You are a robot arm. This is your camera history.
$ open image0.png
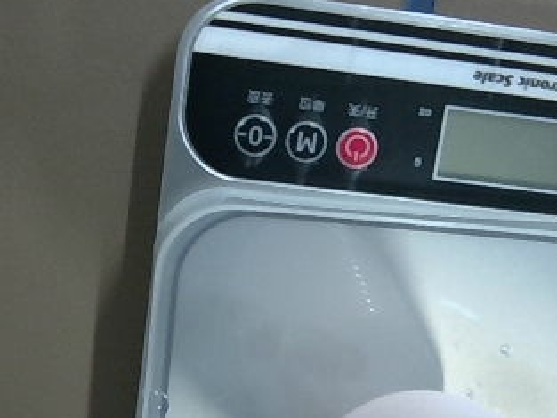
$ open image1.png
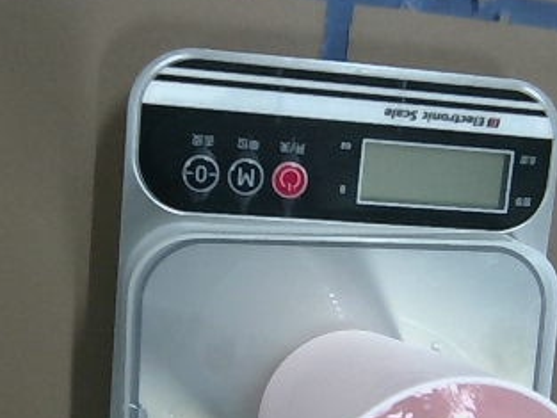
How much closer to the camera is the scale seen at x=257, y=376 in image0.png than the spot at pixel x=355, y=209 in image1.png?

5 centimeters.

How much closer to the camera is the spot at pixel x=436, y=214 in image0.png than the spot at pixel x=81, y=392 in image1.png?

4 centimeters.

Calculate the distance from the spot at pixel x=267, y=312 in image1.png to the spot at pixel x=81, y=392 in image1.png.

Roughly 7 centimeters.

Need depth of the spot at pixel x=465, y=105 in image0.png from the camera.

Roughly 24 centimeters.

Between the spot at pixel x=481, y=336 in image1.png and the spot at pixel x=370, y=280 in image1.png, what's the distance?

Roughly 4 centimeters.

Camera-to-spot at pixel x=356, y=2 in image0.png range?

Roughly 25 centimeters.

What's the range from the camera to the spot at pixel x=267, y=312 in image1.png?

Roughly 26 centimeters.

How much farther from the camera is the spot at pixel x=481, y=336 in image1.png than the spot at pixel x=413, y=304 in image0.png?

5 centimeters.

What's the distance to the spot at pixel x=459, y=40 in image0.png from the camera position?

Roughly 23 centimeters.

